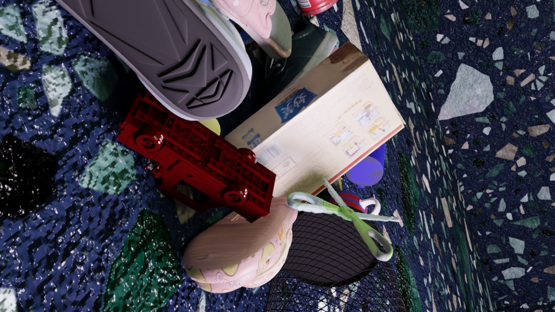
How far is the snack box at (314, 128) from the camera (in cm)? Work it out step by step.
Opposite edges: (258, 162), (375, 71)
Real span across the line of sight ≈ 20.1 cm
Span in pixels = sqrt((375 - 258)^2 + (162 - 71)^2) = 148 px
Focal length ≈ 530 px
Distance = focal length * real span / span in pixels = 530 * 20.1 / 148 = 72.0 cm
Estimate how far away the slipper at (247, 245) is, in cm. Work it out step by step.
Opposite edges: (191, 279), (298, 212)
Real span across the line of sight ≈ 14.0 cm
Span in pixels = sqrt((298 - 191)^2 + (279 - 212)^2) = 126 px
Distance = focal length * real span / span in pixels = 530 * 14.0 / 126 = 58.9 cm
